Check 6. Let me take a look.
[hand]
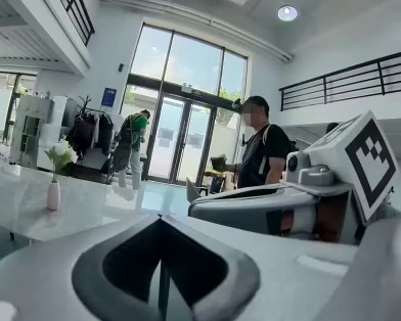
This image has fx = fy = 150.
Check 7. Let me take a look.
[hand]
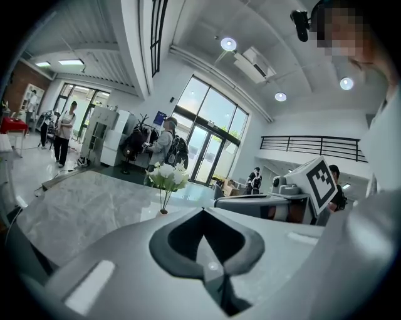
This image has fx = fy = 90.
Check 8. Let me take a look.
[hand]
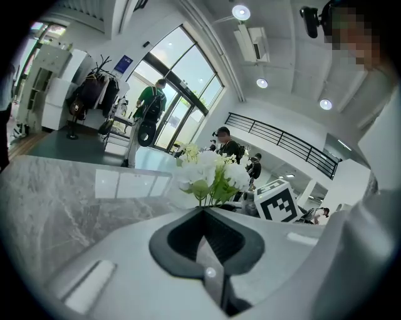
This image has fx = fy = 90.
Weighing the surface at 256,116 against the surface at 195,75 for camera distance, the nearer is the surface at 195,75.
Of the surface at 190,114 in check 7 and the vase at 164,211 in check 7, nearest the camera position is the vase at 164,211 in check 7.
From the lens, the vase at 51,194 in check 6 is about 1.5 ft away.
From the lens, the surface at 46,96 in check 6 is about 7.2 ft away.
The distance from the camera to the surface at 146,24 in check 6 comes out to 10.9 ft.
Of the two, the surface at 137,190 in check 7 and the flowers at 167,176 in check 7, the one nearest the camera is the flowers at 167,176 in check 7.
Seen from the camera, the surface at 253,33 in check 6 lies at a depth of 13.2 ft.
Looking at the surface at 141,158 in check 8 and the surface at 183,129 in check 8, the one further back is the surface at 183,129 in check 8.
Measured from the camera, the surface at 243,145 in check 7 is 15.0 ft away.
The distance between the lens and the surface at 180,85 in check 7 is 10.2 ft.
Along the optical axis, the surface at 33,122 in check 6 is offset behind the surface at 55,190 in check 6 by 5.1 ft.
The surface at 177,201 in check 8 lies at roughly 1.4 ft from the camera.
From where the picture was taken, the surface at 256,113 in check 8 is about 14.3 ft away.
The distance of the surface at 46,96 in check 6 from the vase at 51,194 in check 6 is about 12.2 ft.
